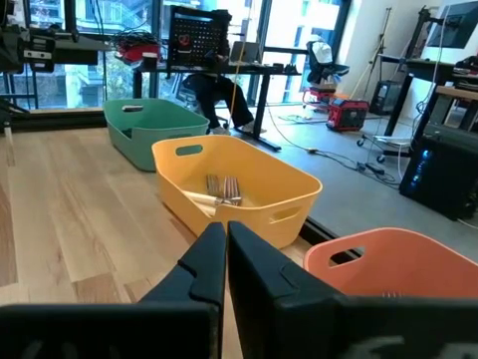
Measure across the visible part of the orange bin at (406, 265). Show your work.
Real size ≈ 13.9 cm
Opposite edges: (304, 260), (477, 264)
Size in pixels = √((477 − 304)² + (264 − 260)²) = 173 px
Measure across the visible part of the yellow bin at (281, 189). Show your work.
Real size ≈ 18.9 cm
Opposite edges: (159, 177), (314, 201)
Size in pixels = √((314 − 159)² + (201 − 177)²) = 157 px
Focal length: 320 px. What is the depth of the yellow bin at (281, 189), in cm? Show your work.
Depth = focal length × real size ÷ size in pixels = 320 × 18.9 ÷ 157 = 38.5 cm
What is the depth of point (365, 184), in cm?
269.8
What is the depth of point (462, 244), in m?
2.015
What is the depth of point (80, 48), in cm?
101.2
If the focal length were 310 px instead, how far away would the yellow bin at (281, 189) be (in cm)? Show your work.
Depth = focal length × real size ÷ size in pixels = 310 × 18.9 ÷ 157 = 37.3 cm
